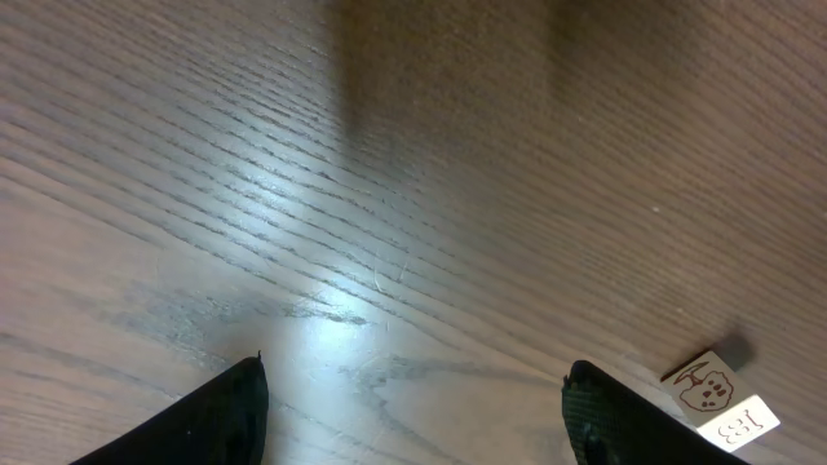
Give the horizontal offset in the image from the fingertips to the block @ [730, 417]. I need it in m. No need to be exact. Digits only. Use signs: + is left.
-0.14
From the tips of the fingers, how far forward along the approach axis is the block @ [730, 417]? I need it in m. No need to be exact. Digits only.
0.06
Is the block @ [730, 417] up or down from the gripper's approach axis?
down
